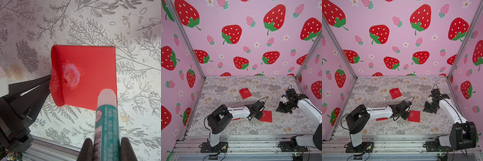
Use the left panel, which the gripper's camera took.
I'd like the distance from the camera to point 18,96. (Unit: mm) 200 mm
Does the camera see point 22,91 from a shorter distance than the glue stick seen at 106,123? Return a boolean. false
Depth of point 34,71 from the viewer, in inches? 10.7 in
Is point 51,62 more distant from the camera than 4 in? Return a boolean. true
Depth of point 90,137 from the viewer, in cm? 25.5 cm
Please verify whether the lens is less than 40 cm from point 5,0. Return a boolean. true
